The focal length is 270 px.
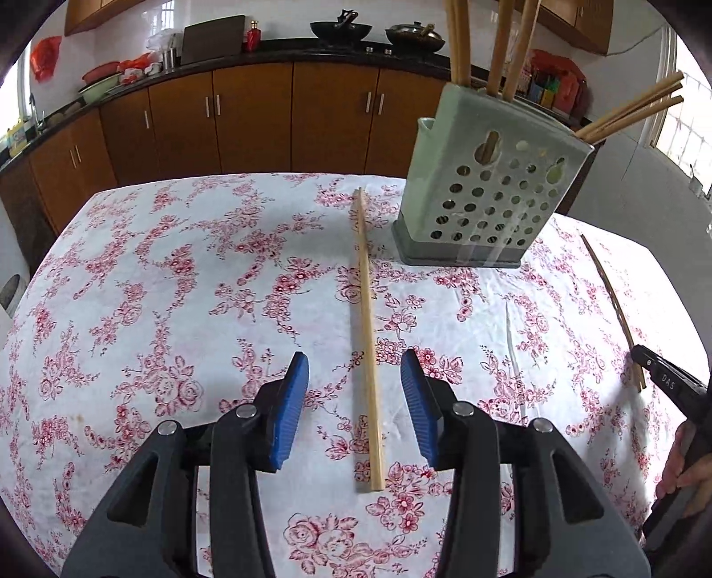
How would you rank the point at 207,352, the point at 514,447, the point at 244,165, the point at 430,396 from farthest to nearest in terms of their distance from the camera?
the point at 244,165
the point at 207,352
the point at 430,396
the point at 514,447

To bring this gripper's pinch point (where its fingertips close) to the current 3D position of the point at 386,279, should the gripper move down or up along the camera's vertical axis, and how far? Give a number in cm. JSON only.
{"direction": "up", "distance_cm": 4.2}

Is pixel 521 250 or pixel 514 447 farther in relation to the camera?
pixel 521 250

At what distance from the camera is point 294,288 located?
0.621 ft

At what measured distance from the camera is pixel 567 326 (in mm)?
197

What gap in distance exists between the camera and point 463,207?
0.181m

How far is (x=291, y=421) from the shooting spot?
86mm

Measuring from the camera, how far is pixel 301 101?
1015 millimetres

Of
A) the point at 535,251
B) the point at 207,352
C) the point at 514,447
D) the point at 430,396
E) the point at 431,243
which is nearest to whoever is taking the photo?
the point at 514,447

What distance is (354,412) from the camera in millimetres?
139

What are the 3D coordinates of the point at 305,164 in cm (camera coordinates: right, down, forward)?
(-25.3, -63.3, 127.8)

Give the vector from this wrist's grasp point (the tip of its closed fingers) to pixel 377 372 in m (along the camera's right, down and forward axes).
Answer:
(0.013, 0.015, 0.026)

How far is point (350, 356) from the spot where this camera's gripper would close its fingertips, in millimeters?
31

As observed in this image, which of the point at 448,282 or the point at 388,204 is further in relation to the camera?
the point at 388,204

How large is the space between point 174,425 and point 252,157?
1422mm

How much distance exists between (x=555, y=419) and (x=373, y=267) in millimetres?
183

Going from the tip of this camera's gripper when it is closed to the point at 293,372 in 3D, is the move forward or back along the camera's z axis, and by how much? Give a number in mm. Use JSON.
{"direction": "back", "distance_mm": 26}

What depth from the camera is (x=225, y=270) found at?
19.3 cm

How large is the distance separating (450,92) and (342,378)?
0.174 meters

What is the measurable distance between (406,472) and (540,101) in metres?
2.158

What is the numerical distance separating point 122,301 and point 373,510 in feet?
0.735

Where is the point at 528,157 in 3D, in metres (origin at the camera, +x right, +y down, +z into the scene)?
(0.117, -0.089, 0.143)

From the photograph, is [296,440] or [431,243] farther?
[431,243]

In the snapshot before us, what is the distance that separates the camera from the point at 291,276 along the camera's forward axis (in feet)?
0.644

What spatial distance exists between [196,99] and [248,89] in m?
0.269

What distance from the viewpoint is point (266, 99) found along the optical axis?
980 mm

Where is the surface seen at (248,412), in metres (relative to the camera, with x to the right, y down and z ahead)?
(-0.033, 0.038, 0.074)
